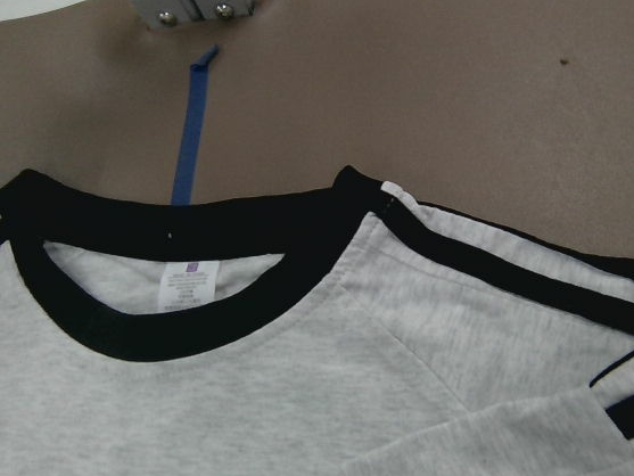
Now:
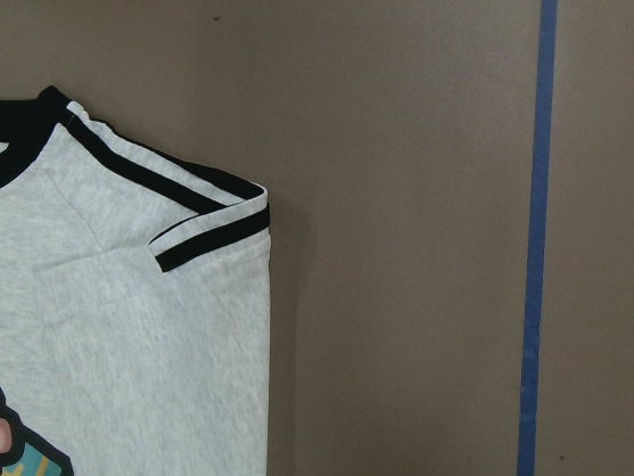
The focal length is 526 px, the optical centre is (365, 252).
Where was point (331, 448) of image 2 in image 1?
out of view
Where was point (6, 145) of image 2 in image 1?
[280, 256]
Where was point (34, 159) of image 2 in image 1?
[328, 271]
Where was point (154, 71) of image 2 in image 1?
[488, 135]
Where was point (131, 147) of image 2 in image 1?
[495, 234]
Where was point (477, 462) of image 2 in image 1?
out of view
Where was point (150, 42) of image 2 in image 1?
[475, 102]
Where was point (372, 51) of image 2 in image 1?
out of view
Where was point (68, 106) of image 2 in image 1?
[383, 187]
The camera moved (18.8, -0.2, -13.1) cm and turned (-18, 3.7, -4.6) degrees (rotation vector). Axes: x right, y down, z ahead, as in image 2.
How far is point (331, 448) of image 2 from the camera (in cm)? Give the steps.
Same point in image 1: out of view, so can't triangulate
Estimated depth: about 32.1 cm
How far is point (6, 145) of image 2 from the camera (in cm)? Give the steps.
Same point in image 1: (280, 256)
Lens distortion: small
Without the rotation = (280, 256) rotated by (18, -3.7, 4.6) degrees = (246, 76)
Shift in x = 246 - 6 = 240 px
Pixels from centre = 246 - 365 = -119 px
Depth = (focal length * move right - pixels from centre * move ahead) / shift = (526 * 18.8 - (-119) * (-13.1)) / 240 = (9888.8 - 1558.9) / 240 = 8329.9 / 240 = 34.7 cm
